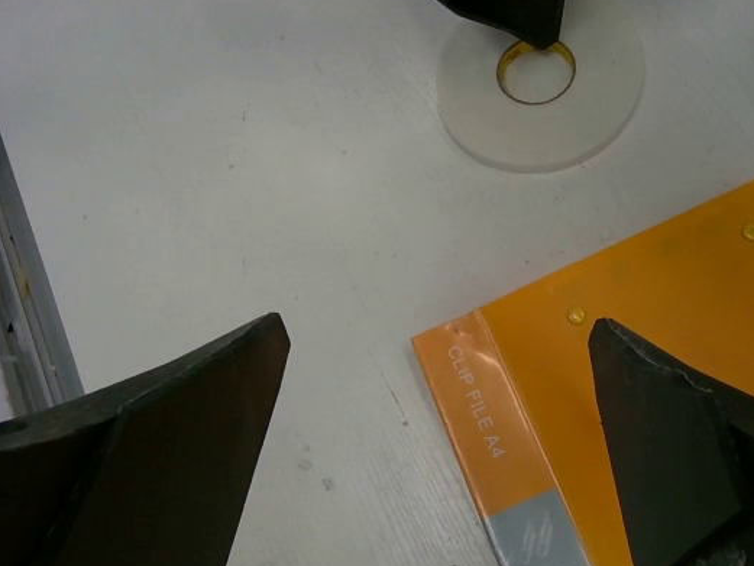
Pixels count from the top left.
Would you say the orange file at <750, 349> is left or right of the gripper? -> right
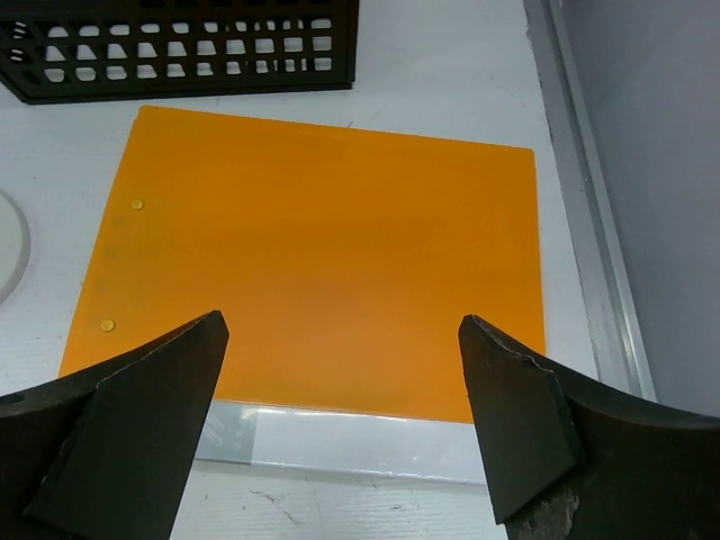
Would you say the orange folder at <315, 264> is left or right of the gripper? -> left
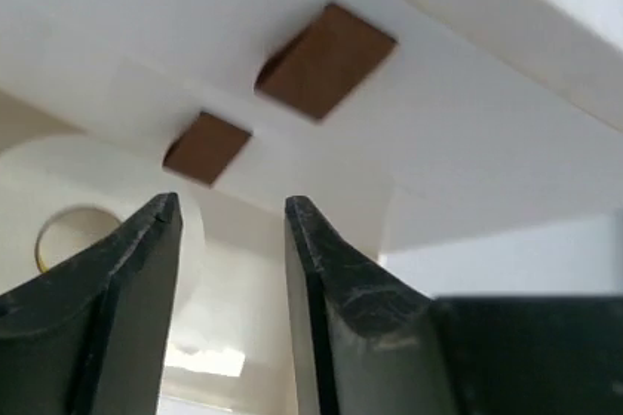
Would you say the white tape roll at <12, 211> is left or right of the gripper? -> left
